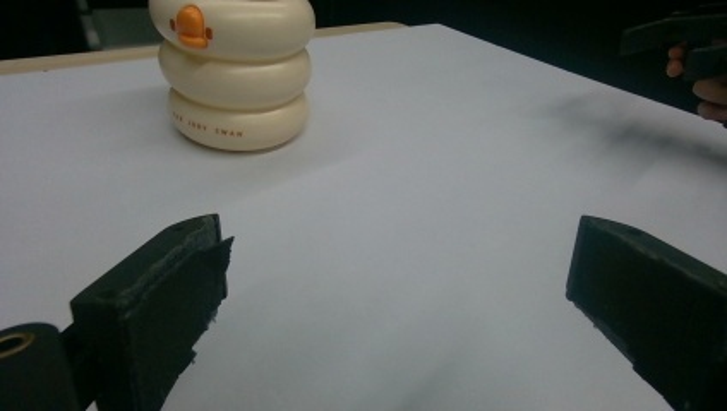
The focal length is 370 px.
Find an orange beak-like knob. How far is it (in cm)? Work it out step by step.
Position in the image: (189, 26)
Edges: (178, 35), (203, 22)
Apparent size = sqrt((203 - 178)^2 + (35 - 22)^2) = 28 px
Actual size ≈ 1.7 cm
Depth = focal length * actual size / apparent size = 370 * 1.7 / 28 = 22.5 cm
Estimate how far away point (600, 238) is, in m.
0.08
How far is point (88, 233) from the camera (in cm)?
19.7
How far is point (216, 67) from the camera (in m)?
0.23
